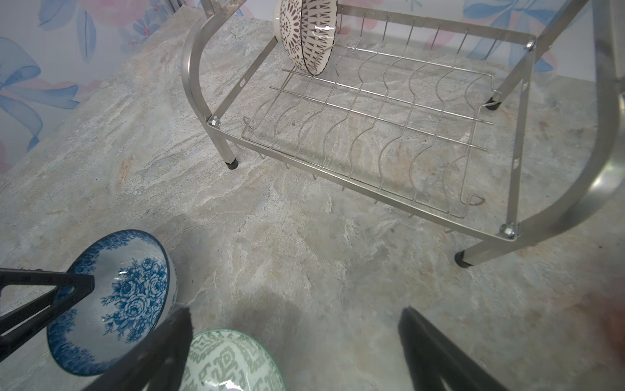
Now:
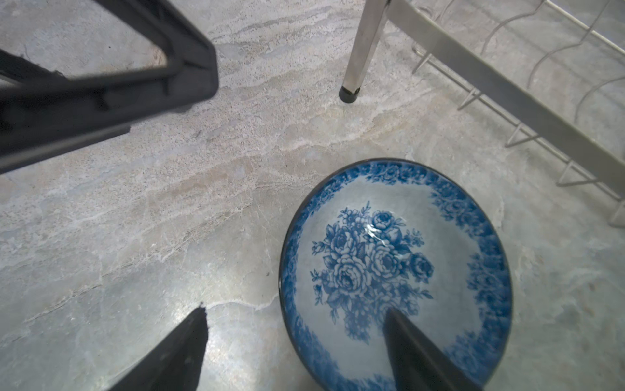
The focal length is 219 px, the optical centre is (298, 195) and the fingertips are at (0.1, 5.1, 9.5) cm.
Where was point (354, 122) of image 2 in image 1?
[237, 178]
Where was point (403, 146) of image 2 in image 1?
[267, 183]
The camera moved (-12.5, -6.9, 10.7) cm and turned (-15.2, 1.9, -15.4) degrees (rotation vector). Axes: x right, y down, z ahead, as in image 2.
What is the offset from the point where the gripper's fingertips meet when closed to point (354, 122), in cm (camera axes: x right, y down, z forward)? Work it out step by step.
Match in image 1: (237, 178)
Lens distortion: small
Without the rotation = (237, 178) rotated by (15.2, -1.9, 15.4) degrees = (240, 99)
Parallax in x = 240 - 354 = -114 px
Pixels from centre = 240 - 298 = -58 px
Depth = (focal length · move right - pixels from centre · move ahead) / parallax = (219 · (-12.5) - (-58) · 10.7) / (-114) = (-2737.5 - (-620.6)) / (-114) = -2116.9 / (-114) = 18.6 cm
Right of the camera ≈ 4.7 cm
Down from the camera ≈ -5.8 cm
From the fingertips = (right, down, depth) - fingertips = (4.7, -5.8, 18.6) - (0.1, 5.1, 9.5) = (4.6, -10.9, 9.1) cm
Is that point where the fingertips would close? no
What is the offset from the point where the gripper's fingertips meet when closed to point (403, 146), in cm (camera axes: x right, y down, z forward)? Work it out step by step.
Match in image 1: (267, 183)
Lens distortion: small
Without the rotation = (267, 183) rotated by (15.2, -1.9, 15.4) degrees = (270, 113)
Parallax in x = 270 - 403 = -133 px
Pixels from centre = 270 - 298 = -28 px
Depth = (focal length · move right - pixels from centre · move ahead) / parallax = (219 · (-12.5) - (-28) · 10.7) / (-133) = (-2737.5 - (-299.6)) / (-133) = -2437.9 / (-133) = 18.3 cm
Right of the camera ≈ 8.7 cm
Down from the camera ≈ -3.9 cm
From the fingertips = (right, down, depth) - fingertips = (8.7, -3.9, 18.3) - (0.1, 5.1, 9.5) = (8.6, -9.0, 8.8) cm
Is that point where the fingertips would close? no
